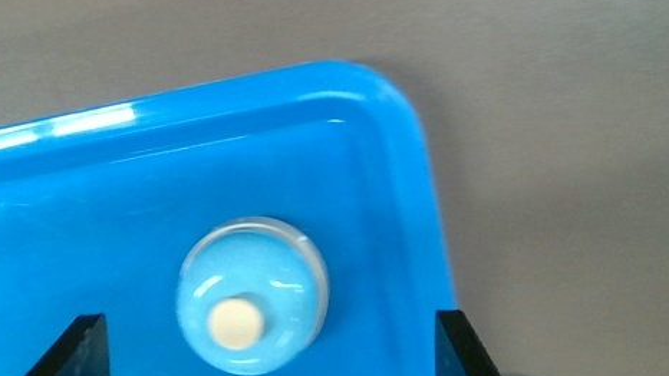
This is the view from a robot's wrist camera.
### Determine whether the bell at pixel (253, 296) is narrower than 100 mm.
yes

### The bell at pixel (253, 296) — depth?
8.5 in

